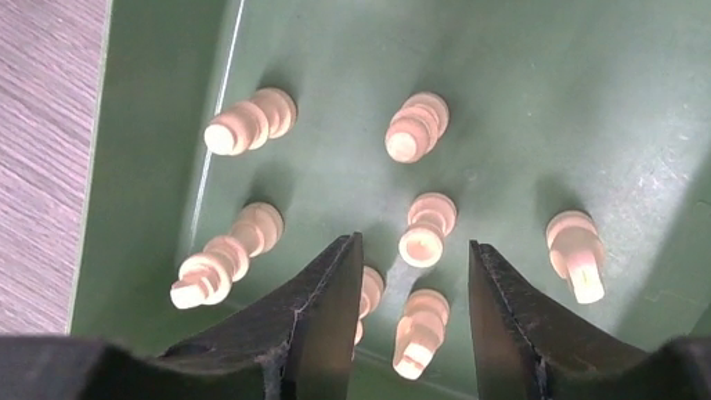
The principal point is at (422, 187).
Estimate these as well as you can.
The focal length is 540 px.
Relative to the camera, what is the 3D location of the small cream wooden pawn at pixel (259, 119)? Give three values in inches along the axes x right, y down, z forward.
[-1.9, -0.8, 6.5]

